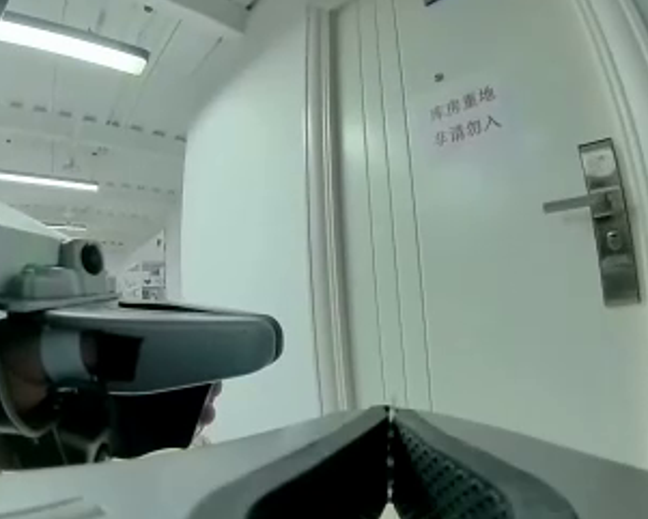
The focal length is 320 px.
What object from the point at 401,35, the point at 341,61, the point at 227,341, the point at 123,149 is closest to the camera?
the point at 227,341

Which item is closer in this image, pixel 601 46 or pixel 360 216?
pixel 601 46

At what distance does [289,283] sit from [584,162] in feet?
3.170

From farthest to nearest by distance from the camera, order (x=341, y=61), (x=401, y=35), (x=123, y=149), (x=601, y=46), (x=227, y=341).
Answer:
(x=123, y=149), (x=341, y=61), (x=401, y=35), (x=601, y=46), (x=227, y=341)

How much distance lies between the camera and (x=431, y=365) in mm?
768

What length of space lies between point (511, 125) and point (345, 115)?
0.591 metres

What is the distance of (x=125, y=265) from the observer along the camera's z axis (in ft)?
17.363

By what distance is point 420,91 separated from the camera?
83.8cm

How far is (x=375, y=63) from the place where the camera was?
0.978 metres

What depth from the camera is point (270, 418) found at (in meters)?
1.242

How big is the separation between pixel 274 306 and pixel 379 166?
649 mm

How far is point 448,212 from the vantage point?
757 millimetres

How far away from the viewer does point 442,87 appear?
78.4cm

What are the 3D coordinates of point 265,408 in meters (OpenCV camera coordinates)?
(-0.248, 0.595, 1.267)

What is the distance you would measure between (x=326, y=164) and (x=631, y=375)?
102.1 centimetres

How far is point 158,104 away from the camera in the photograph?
2.729 m

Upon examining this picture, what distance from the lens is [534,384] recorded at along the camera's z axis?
1.865 feet

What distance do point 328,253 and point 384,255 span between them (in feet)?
0.674

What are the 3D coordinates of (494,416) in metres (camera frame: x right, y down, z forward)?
(0.375, 0.366, 0.631)

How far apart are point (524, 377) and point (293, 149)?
1.064 metres

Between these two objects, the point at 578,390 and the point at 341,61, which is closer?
the point at 578,390

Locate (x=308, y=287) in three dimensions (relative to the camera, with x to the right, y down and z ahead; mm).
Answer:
(-51, 92, 1085)

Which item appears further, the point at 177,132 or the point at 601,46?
the point at 177,132
